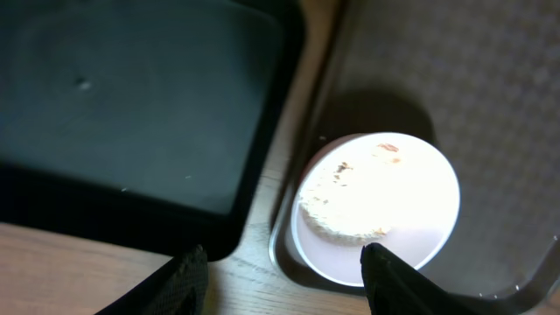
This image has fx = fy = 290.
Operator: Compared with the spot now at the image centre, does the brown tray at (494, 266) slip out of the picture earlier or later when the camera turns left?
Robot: earlier
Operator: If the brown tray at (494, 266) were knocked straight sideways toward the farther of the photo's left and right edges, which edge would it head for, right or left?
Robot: left
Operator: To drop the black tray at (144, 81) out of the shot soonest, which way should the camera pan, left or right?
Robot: right
